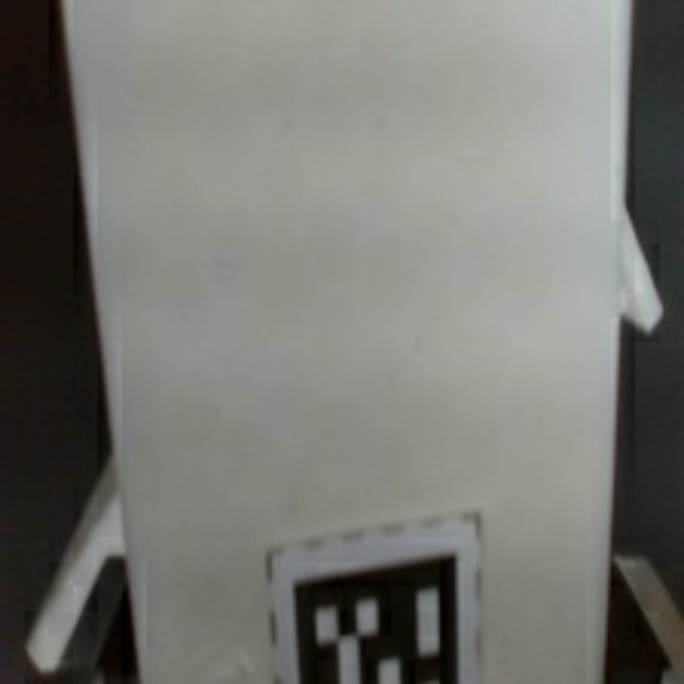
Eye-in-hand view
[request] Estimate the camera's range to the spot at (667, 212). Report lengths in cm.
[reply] 23.2
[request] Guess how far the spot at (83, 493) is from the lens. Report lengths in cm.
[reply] 23.1
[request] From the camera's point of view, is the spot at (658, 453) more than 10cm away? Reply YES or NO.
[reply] YES
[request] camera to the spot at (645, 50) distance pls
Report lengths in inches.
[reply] 8.8
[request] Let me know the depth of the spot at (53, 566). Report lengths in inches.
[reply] 9.2
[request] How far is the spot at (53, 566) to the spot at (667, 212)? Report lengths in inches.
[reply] 12.2
